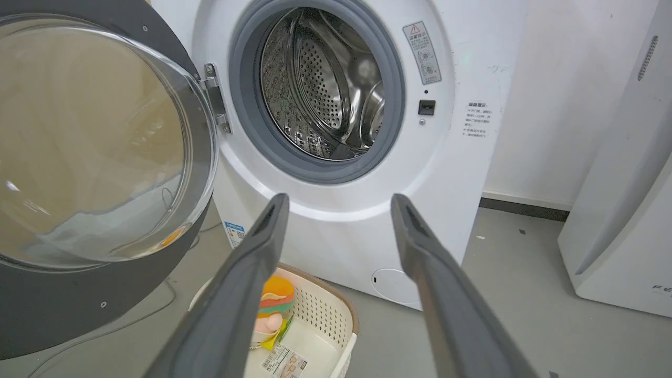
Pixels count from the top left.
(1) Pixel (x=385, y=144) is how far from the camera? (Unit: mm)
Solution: 433mm
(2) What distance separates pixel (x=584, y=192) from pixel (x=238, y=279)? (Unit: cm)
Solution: 85.9cm
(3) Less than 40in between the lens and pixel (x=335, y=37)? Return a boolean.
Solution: true
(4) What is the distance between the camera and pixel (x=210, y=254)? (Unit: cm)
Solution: 82.5cm
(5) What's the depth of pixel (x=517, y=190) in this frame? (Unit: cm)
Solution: 84.4cm
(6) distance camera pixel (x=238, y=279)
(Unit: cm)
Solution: 7.3cm
